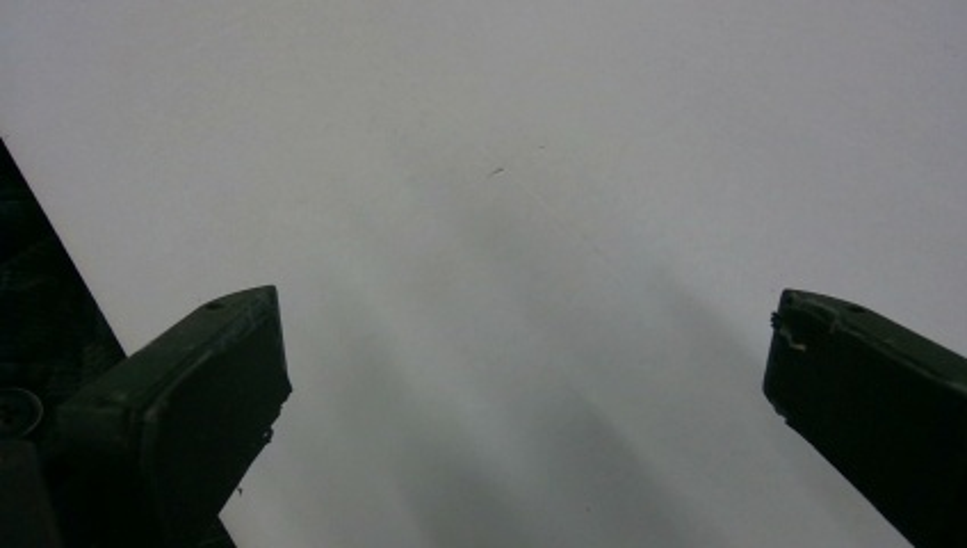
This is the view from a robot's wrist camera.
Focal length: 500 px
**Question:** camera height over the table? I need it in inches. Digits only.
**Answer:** 5.4

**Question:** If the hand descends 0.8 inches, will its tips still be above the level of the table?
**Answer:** yes

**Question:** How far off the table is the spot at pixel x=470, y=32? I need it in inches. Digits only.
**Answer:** 0.0

